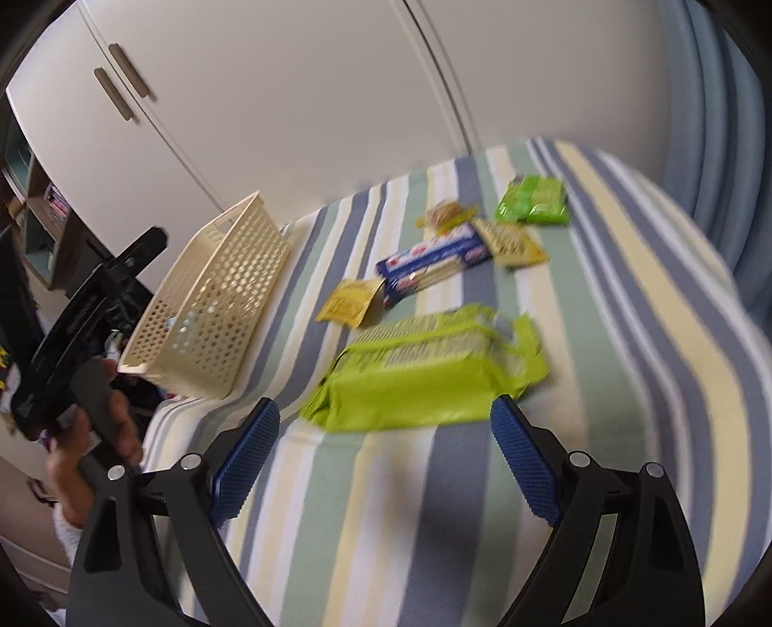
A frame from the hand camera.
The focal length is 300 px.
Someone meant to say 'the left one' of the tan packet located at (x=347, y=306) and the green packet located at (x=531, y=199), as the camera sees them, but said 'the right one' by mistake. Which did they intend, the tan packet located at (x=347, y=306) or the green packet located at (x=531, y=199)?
the tan packet

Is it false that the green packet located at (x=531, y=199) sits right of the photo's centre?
no

